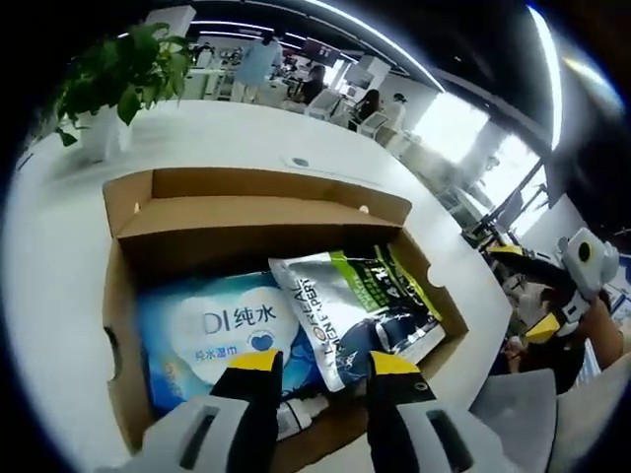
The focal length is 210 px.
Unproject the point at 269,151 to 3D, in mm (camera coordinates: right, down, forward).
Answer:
(-131, -249, 432)

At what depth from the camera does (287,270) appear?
6.76 inches

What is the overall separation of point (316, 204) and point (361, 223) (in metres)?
0.116

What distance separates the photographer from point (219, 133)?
406mm

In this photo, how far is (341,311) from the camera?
16.2 centimetres

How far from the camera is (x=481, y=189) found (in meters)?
3.275

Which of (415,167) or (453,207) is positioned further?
(415,167)

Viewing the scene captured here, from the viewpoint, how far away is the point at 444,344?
7.31 inches

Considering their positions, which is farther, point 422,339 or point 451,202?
point 451,202

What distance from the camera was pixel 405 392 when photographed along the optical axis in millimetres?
67

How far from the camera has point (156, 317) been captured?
0.117 m

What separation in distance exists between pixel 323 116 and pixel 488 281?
2572mm

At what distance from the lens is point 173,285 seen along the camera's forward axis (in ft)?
0.452

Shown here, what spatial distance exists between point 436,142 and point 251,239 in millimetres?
5279

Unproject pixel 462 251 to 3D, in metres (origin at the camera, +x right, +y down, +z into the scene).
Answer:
(0.448, -0.016, 0.571)

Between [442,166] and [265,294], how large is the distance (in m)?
5.054

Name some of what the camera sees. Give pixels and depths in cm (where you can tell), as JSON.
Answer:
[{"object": "shoe box", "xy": [128, 216]}, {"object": "silver-green pouch", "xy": [355, 309], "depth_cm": 16.8}]

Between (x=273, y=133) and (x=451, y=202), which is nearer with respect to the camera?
(x=273, y=133)
